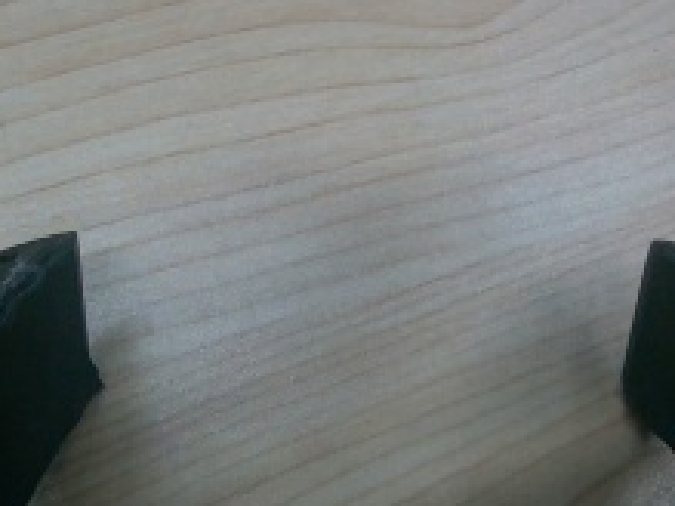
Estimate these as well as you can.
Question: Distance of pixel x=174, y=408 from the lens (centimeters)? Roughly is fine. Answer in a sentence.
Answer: Pixel x=174, y=408 sits 10 centimeters from the camera.

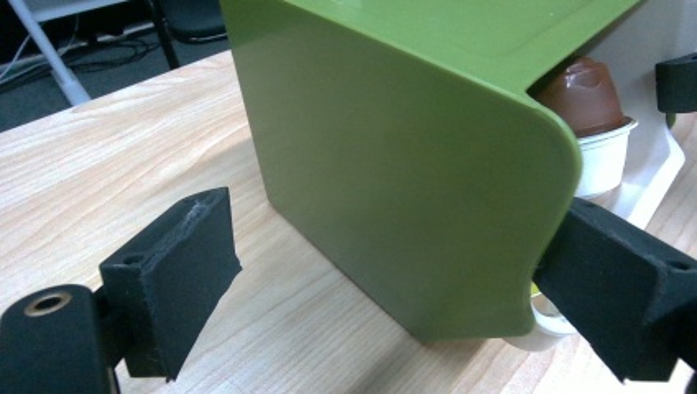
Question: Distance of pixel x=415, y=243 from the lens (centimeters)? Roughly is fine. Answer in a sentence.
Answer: Pixel x=415, y=243 sits 12 centimeters from the camera.

